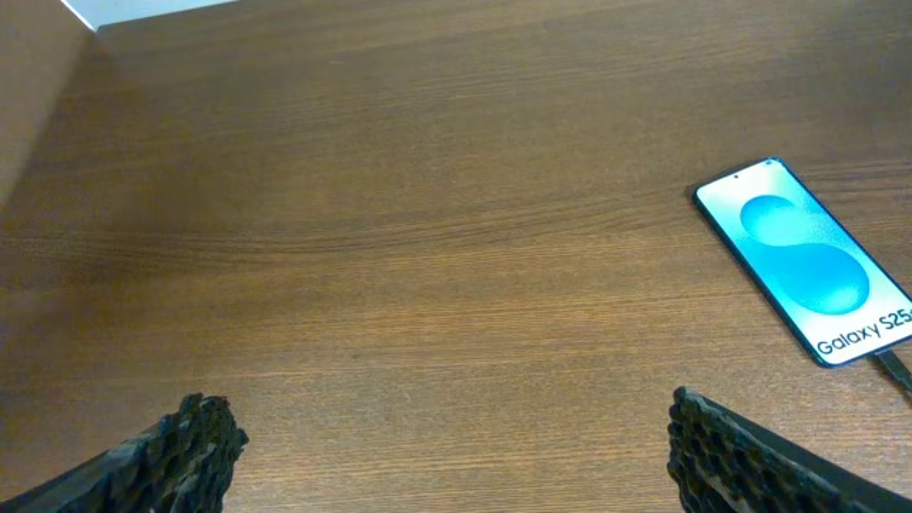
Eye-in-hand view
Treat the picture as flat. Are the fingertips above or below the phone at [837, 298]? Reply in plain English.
In the picture, the fingertips are below the phone at [837, 298].
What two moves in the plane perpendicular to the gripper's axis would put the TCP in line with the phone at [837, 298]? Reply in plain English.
Go 26.4 cm to the right and 9.3 cm down.
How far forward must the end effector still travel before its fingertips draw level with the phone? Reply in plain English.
I'd say 20.2 cm.
